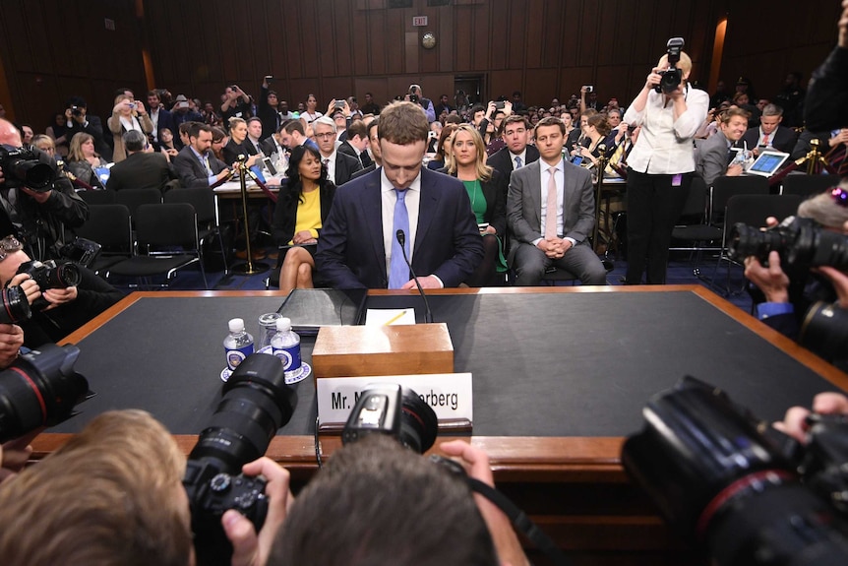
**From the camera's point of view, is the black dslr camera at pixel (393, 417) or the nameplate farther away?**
the nameplate

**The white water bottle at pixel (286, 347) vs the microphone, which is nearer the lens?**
the white water bottle

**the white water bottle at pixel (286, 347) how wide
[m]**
about 0.07 metres

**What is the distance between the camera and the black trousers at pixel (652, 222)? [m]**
about 3.91 metres

